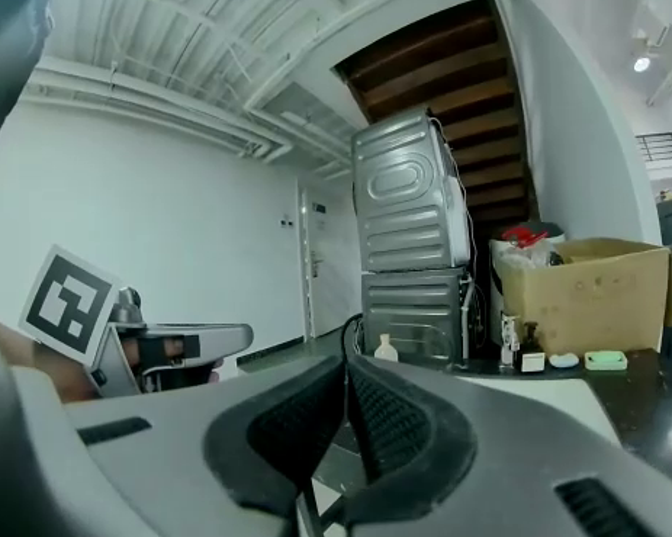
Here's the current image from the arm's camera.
Q: What is the depth value of the point at [453, 99]? Round it.
A: 1.3 m
Q: Please tell me whether the point at [277, 128] or the point at [502, 157] is farther from the camera.
A: The point at [277, 128]
Q: Please tell me the depth of the point at [417, 157] as seen from the camera. Round it.
A: 0.9 m
Q: Measure the point at [453, 99] to the point at [502, 157], straight line. Round it.
A: 0.7 m
Q: What's the depth to the point at [203, 112]? Round it.
A: 1.4 m
Q: Is the point at [396, 164] at less than 0.5 m from the camera? (Y/N)
A: N
